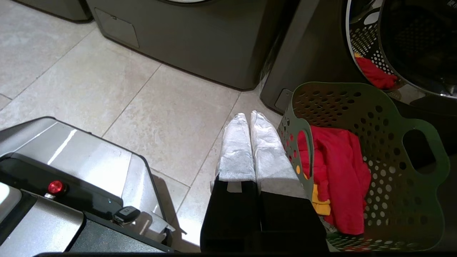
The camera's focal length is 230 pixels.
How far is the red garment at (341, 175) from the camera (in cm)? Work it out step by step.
Actual span ~ 29.7 cm
Edges: (339, 129), (344, 233)
Apparent span = sqrt((344 - 339)**2 + (233 - 129)**2) = 104 px
Depth = focal length * actual span / apparent span = 230 * 29.7 / 104 = 65.7 cm
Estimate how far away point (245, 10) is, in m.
0.59
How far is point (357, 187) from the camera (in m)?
0.62
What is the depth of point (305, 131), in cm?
46.5
